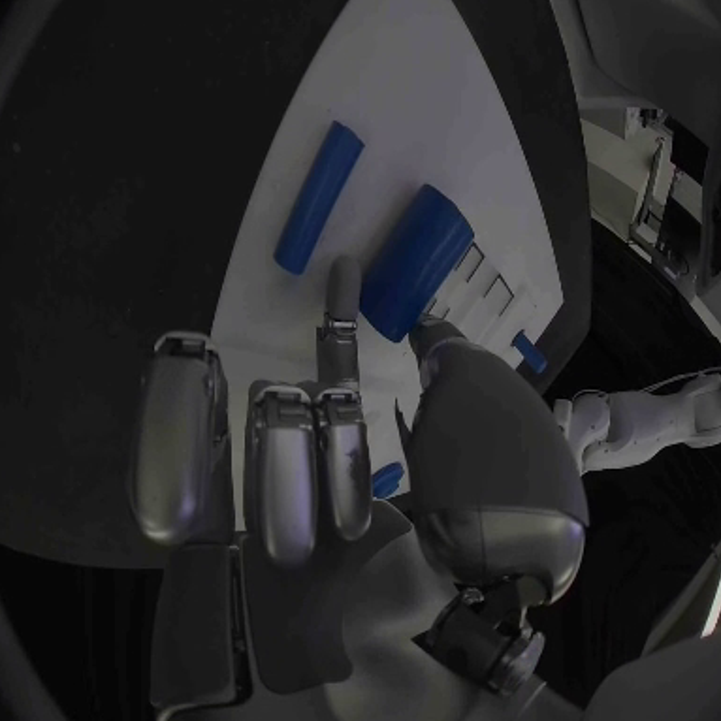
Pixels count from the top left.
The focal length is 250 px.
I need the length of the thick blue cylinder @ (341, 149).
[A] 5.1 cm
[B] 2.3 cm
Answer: [A] 5.1 cm
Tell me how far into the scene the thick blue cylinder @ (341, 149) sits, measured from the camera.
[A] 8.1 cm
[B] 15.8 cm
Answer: [A] 8.1 cm
